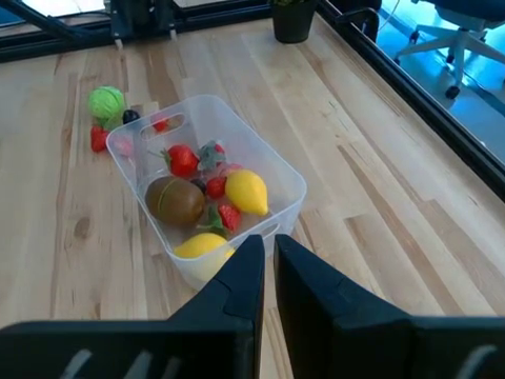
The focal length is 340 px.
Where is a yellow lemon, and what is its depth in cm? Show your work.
Pixel: (245, 184)
Edges: (246, 170), (246, 212)
Apparent span = 212 - 170 = 42 px
True span ~ 4.1 cm
Depth = focal length * true span / apparent span = 340 * 4.1 / 42 = 33.2 cm
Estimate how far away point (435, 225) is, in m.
0.376
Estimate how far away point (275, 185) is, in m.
0.366
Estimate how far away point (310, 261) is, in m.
0.084
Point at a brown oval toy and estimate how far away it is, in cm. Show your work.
Pixel: (175, 198)
Edges: (164, 221), (185, 180)
Apparent span = sqrt((185 - 164)**2 + (221 - 180)**2) = 46 px
True span ~ 4.8 cm
Depth = focal length * true span / apparent span = 340 * 4.8 / 46 = 35.5 cm
